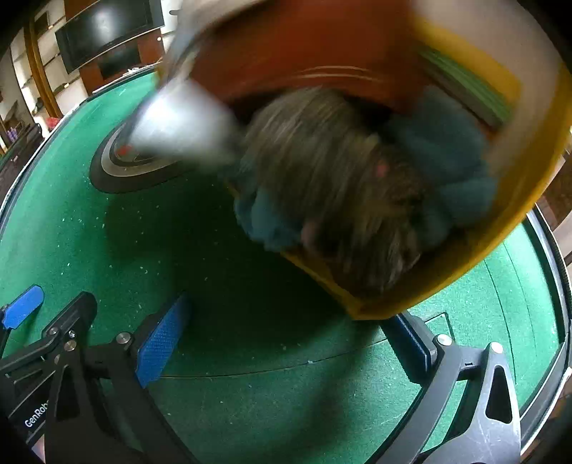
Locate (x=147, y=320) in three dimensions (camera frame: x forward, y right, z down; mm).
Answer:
(77, -58, 37)

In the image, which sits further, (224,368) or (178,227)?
(178,227)

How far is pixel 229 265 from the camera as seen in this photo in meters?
0.127

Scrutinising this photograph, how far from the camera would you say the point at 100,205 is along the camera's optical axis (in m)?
0.154

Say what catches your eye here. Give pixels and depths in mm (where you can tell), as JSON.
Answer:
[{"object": "blurred yellow plastic bin", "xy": [529, 200]}, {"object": "grey-brown furry soft toy", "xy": [333, 193]}, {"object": "teal fluffy cloth", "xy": [443, 150]}, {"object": "green felt worktop", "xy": [107, 232], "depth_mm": 138}]

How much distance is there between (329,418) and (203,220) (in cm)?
14.4

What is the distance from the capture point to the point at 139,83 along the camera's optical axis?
0.366 metres

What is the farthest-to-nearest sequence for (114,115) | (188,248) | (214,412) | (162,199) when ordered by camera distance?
(114,115), (162,199), (188,248), (214,412)

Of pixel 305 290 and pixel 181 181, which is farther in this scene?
pixel 181 181

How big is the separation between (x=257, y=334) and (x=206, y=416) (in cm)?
5.7

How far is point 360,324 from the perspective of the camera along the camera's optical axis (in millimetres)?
108

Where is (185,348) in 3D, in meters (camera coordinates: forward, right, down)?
(0.100, -0.053, 0.062)

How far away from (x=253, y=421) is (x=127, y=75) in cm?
80.3

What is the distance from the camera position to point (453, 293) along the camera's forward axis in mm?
115

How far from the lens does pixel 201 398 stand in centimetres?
8.6

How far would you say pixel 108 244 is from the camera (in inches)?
5.21

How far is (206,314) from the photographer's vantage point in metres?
0.111

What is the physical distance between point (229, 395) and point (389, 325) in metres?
0.088
